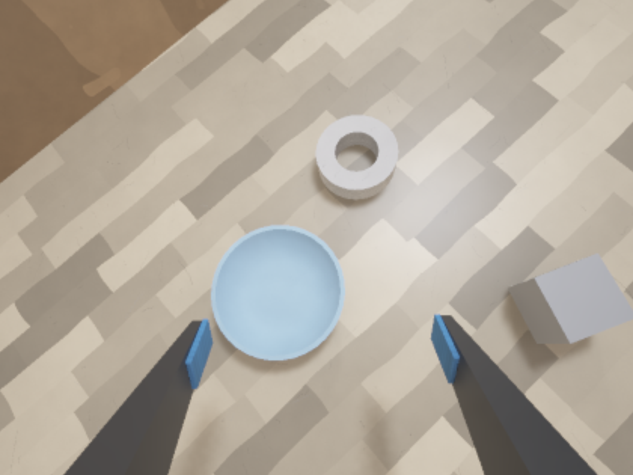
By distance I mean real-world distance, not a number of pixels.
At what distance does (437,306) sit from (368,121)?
14.3 centimetres

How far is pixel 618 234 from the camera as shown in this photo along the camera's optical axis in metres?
0.26

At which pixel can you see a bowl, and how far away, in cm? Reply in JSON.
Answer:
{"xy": [278, 293], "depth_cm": 26.8}

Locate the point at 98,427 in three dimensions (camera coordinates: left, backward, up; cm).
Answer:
(15.3, -25.8, -13.3)

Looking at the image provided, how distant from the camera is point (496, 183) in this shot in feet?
0.92

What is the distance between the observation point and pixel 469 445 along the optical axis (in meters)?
0.23

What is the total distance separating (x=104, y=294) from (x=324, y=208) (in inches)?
7.10

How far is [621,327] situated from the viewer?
24.5 cm

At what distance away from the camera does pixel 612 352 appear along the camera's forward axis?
0.24m

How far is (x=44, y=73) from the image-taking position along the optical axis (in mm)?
582

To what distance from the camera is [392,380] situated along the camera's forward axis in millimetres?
249

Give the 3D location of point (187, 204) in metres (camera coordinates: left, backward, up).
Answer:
(0.103, -0.299, 0.026)

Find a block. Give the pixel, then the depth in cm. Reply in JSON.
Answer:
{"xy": [571, 302], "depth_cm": 21.4}

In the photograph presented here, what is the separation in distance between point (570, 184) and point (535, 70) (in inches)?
3.87

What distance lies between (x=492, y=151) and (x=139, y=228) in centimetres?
27.9

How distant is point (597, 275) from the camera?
21.7cm
